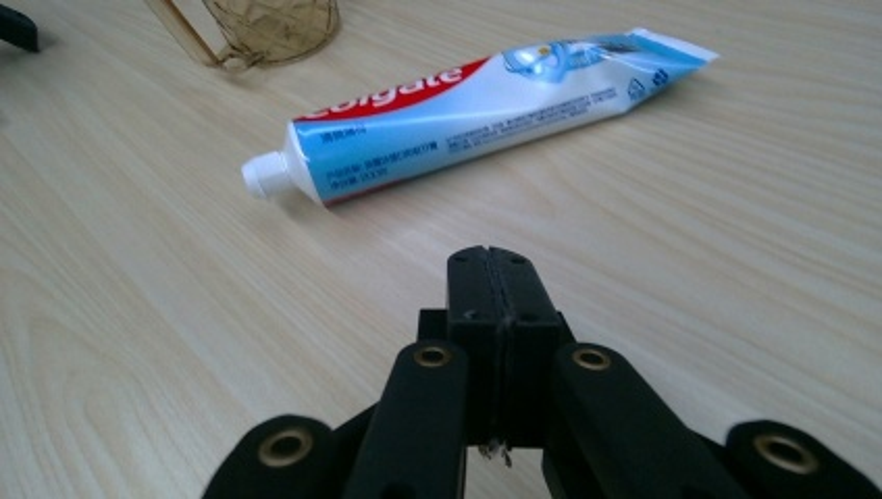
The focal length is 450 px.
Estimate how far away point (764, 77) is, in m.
0.21
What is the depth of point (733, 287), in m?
0.16
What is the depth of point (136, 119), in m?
0.26
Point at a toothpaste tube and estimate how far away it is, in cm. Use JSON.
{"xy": [469, 98], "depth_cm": 19.0}
